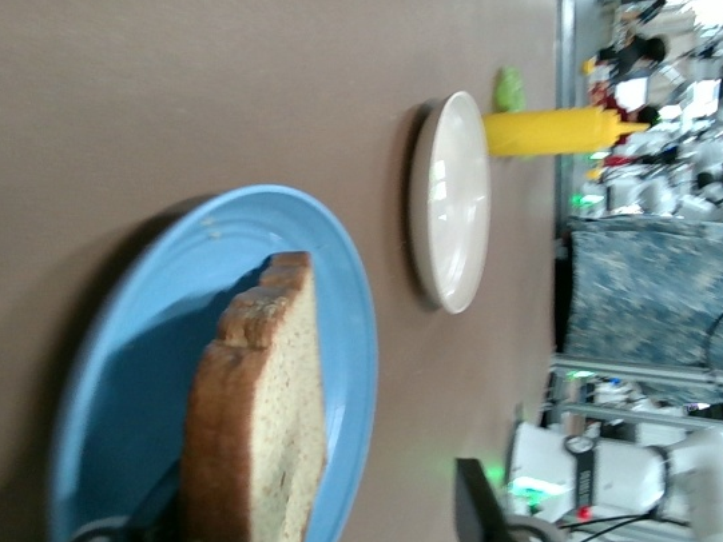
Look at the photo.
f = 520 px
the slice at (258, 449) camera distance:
0.135 m
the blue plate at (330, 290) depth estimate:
0.284 m
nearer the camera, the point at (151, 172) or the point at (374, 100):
The point at (151, 172)
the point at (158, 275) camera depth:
0.181 m
